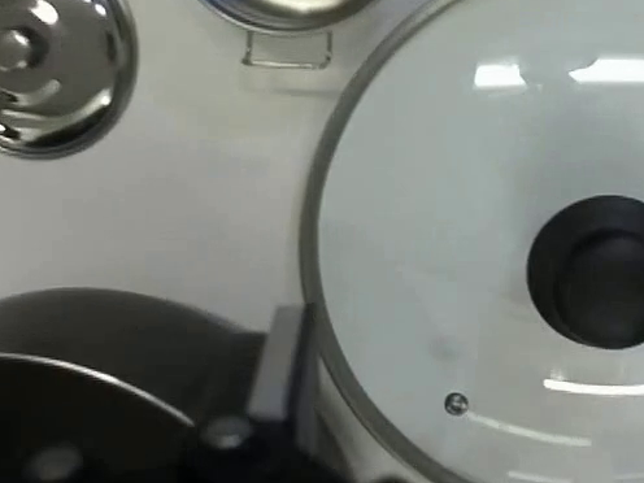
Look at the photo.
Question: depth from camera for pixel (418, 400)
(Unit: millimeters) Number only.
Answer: 428

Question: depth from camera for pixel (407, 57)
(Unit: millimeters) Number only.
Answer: 393

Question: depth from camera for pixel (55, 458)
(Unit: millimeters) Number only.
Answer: 110

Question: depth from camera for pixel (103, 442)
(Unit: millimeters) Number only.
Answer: 460

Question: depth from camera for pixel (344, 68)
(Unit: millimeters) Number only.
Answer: 400

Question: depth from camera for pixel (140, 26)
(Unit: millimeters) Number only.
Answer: 414

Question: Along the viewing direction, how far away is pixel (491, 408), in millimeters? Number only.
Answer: 423

